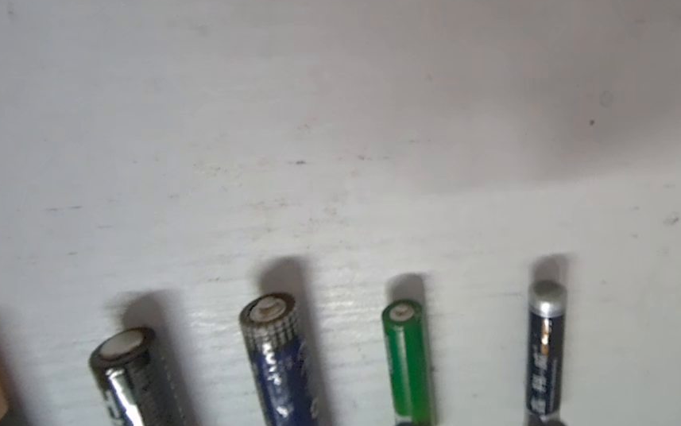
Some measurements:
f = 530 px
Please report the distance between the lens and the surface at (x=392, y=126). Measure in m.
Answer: 0.122 meters
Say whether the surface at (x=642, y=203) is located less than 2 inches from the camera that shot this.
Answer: No
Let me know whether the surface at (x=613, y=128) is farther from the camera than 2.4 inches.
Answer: Yes
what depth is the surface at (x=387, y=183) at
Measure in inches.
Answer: 5.0 inches
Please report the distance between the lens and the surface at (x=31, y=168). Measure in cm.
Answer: 13.9 centimeters
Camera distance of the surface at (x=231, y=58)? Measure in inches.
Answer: 4.8 inches
